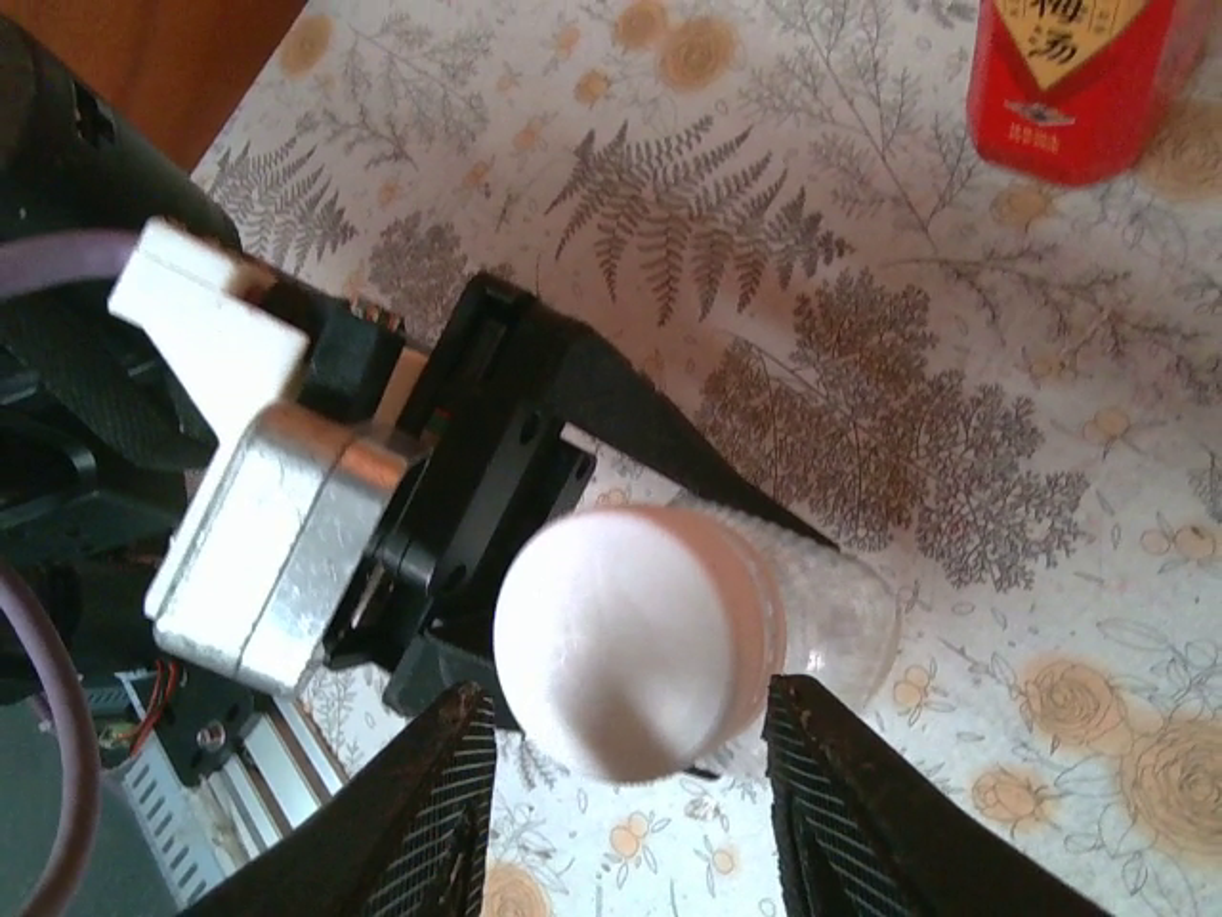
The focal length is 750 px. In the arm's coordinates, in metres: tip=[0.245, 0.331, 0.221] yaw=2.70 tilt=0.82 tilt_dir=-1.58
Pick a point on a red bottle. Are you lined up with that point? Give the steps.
Red bottle: pixel (1070, 77)
Where the gripper would land, going straight down: (652, 710)
Offset right in the picture: about 0.091 m
Offset up in the picture: about 0.179 m
Picture right, in the arm's axes = (cos(yaw), sin(yaw)) = (cos(2.70), sin(2.70)) = (-0.904, 0.427)
Picture up, in the arm's axes = (-sin(yaw), cos(yaw)) = (-0.427, -0.904)
Move = offset right * picture right + offset up * picture up = 0.091 * (-0.904, 0.427) + 0.179 * (-0.427, -0.904) = (-0.159, -0.123) m
Goal = tip + move = (0.245, 0.331) + (-0.159, -0.123) = (0.086, 0.208) m
Distance to move = sqrt((-0.159)^2 + (-0.123)^2) = 0.201 m
Lined up (within 0.02 m)? 0.201 >= 0.02, so no
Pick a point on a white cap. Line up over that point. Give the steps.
White cap: pixel (631, 639)
Where the gripper would land, going straight down: (652, 710)
Offset right in the picture: about -0.002 m
Offset up in the picture: about 0.009 m
Picture right, in the arm's axes = (cos(yaw), sin(yaw)) = (cos(2.70), sin(2.70)) = (-0.904, 0.427)
Picture up, in the arm's axes = (-sin(yaw), cos(yaw)) = (-0.427, -0.904)
Move = offset right * picture right + offset up * picture up = -0.002 * (-0.904, 0.427) + 0.009 * (-0.427, -0.904) = (-0.002, -0.009) m
Goal = tip + move = (0.245, 0.331) + (-0.002, -0.009) = (0.243, 0.322) m
Distance to move = sqrt((-0.002)^2 + (-0.009)^2) = 0.009 m
Lined up already (within 0.02 m)? 0.009 < 0.02, so yes
